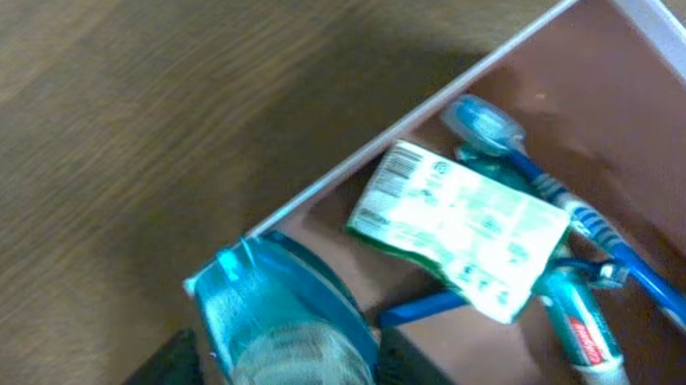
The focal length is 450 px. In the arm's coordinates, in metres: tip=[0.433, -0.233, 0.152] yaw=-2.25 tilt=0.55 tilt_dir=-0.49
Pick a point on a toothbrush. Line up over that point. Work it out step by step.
Toothbrush: at (475, 118)
Spot straight below the gripper: (322, 275)
Gap right in the picture: about 0.075 m
Gap up in the picture: about 0.080 m
Picture right, in the arm's axes = (cos(yaw), sin(yaw)) = (cos(-2.25), sin(-2.25)) = (-0.628, -0.778)
Picture up, in the arm's axes = (-sin(yaw), cos(yaw)) = (0.778, -0.628)
Move = gap right * picture right + gap up * picture up = 0.075 * (-0.628, -0.778) + 0.080 * (0.778, -0.628) = (0.015, -0.109) m
Goal = tip + move = (0.433, -0.233) + (0.015, -0.109) = (0.448, -0.342) m
Distance to move = sqrt(0.015^2 + (-0.109)^2) = 0.110 m
Lined up already (within 0.02 m)? 0.110 >= 0.02, so no
